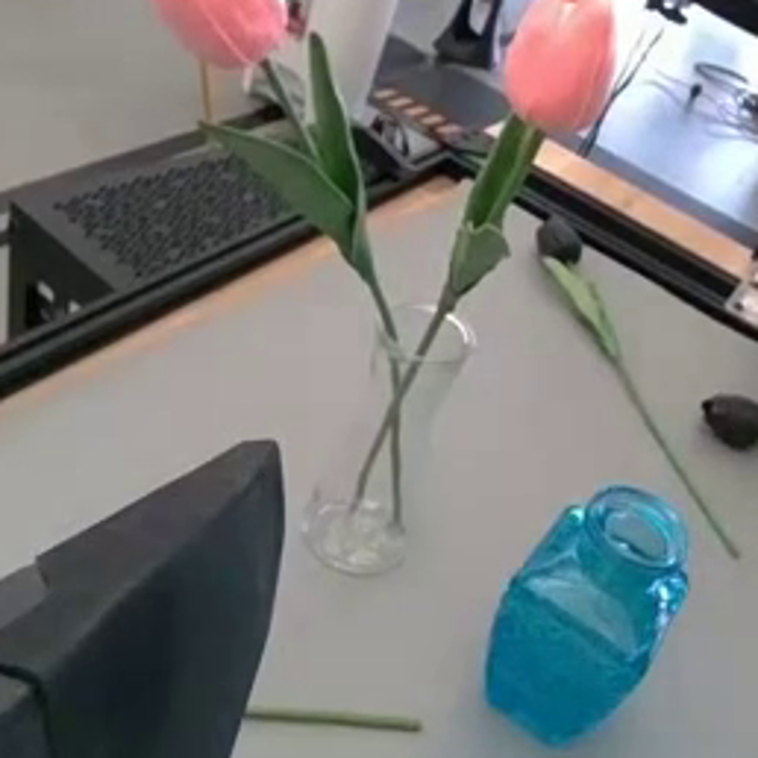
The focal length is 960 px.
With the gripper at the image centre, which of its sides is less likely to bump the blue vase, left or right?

left

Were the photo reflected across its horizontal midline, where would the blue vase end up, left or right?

right

